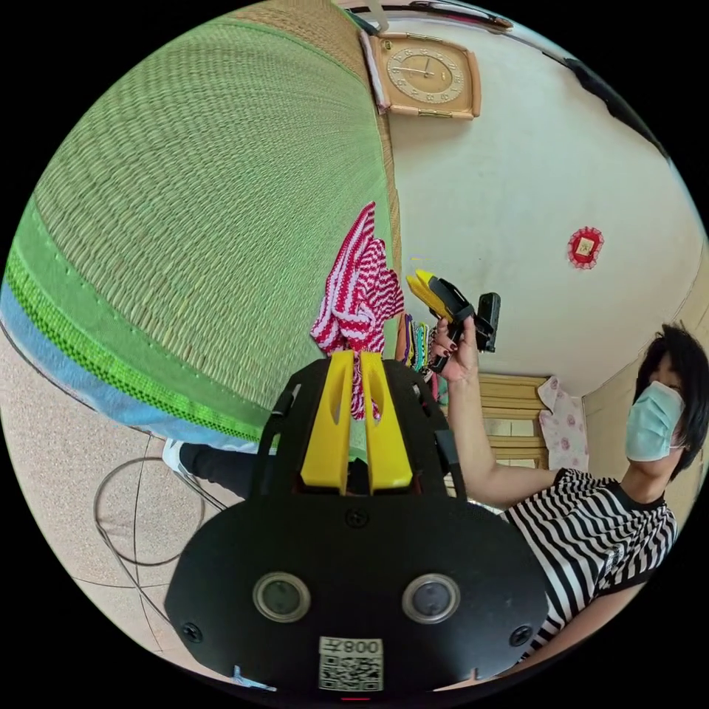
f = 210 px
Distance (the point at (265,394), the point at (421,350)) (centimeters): 133.0
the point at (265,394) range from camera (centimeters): 19.1
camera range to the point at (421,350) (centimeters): 140.5
